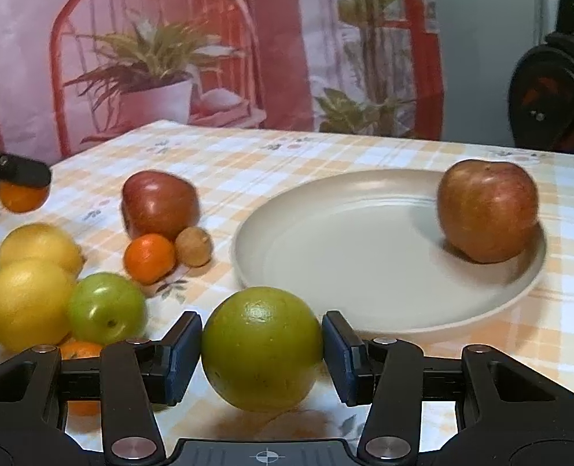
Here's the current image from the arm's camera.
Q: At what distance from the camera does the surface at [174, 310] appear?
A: 26 centimetres
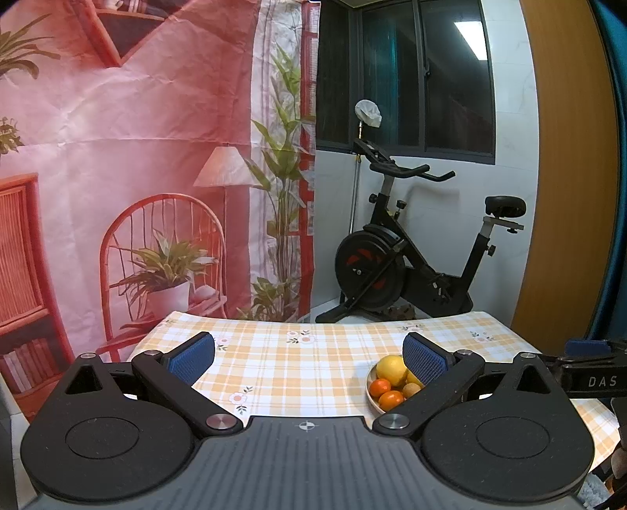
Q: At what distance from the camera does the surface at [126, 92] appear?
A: 49 centimetres
